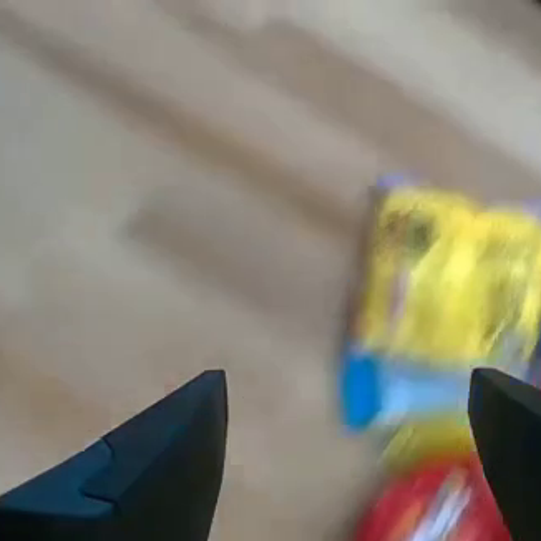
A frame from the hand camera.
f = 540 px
Sideways, where's the yellow candy at 455,307 compared to the fingertips? Round it.
right 2 in
Please report the distance between the lens and the yellow candy at 455,307. Round it.
9 in
